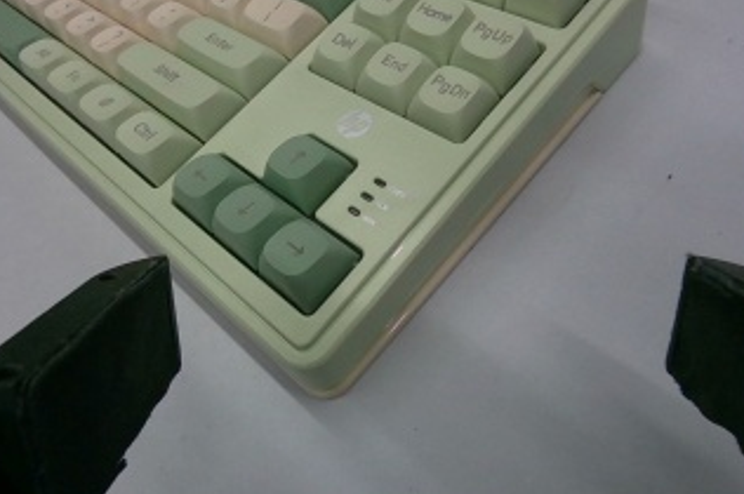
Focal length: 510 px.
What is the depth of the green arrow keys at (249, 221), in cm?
12.4
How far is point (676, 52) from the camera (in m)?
0.164
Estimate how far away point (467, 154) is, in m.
0.126
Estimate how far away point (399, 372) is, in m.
0.127
